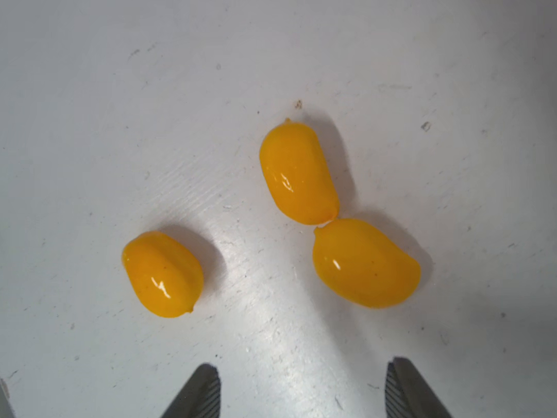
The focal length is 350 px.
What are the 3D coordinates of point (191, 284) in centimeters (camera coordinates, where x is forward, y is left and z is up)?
(14.0, 3.5, -2.8)

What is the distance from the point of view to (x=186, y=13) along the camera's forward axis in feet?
0.486

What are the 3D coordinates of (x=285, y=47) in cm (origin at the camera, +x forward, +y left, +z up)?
(13.9, -0.3, 6.3)

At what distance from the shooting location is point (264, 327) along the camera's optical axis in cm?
14.6

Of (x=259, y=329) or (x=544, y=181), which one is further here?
(x=259, y=329)

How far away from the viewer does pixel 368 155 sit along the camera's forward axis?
0.134 m

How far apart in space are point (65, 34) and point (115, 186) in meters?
0.077

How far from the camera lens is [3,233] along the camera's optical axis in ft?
0.572

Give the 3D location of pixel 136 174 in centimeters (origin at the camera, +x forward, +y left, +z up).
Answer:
(15.7, 6.6, 1.5)

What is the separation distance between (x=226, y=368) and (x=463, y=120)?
0.429 ft

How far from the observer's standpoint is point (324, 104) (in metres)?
0.137

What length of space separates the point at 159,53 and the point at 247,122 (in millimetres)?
53

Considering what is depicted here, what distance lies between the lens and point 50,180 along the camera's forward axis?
16.8cm

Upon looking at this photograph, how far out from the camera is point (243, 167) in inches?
5.72

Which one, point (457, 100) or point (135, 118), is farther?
point (135, 118)

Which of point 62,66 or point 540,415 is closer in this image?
point 540,415

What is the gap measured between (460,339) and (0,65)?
0.244 metres

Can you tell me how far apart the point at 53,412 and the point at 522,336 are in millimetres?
205

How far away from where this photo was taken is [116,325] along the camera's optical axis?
162 millimetres

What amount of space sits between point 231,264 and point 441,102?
0.101 m

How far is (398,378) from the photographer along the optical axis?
89mm
